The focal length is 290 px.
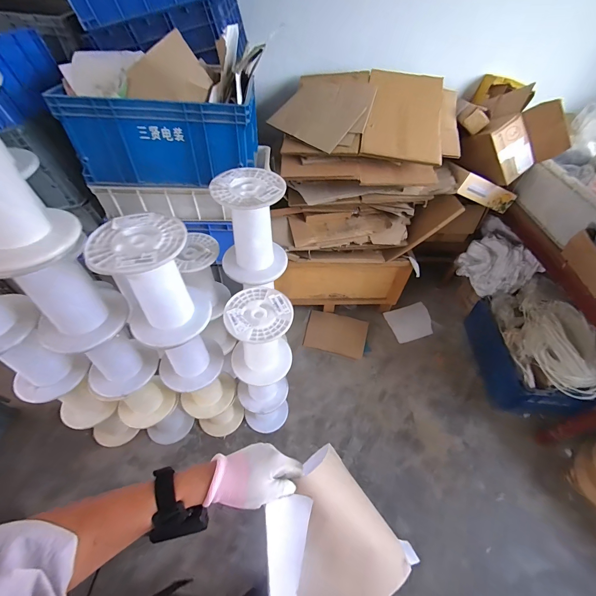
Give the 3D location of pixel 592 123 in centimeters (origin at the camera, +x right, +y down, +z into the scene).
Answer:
(132.4, -78.6, 129.8)

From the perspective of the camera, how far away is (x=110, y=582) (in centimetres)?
110.7

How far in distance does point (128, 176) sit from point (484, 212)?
178.4cm

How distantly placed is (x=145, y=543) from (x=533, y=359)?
1.981 m

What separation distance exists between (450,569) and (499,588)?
0.650ft

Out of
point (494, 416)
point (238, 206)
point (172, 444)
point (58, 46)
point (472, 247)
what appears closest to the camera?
point (238, 206)

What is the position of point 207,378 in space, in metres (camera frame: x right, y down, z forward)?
(-0.321, 0.286, 1.026)

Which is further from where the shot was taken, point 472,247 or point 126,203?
point 472,247

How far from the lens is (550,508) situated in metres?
1.368

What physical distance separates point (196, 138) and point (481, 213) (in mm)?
1558

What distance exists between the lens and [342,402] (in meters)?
1.560

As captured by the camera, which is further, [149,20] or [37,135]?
[149,20]

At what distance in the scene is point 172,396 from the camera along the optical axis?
3.996 ft

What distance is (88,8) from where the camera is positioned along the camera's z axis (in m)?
0.986

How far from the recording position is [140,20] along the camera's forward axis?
1.038 m

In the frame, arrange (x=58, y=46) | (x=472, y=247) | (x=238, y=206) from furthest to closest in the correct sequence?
1. (x=472, y=247)
2. (x=58, y=46)
3. (x=238, y=206)

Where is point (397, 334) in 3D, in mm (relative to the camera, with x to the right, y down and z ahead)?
(648, 237, 1876)

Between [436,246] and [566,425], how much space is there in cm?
123.4

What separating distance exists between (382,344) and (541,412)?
0.931 m

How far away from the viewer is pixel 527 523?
4.318 ft

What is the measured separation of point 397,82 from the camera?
1.362 meters

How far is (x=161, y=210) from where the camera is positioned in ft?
3.619

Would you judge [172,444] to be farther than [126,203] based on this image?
Yes
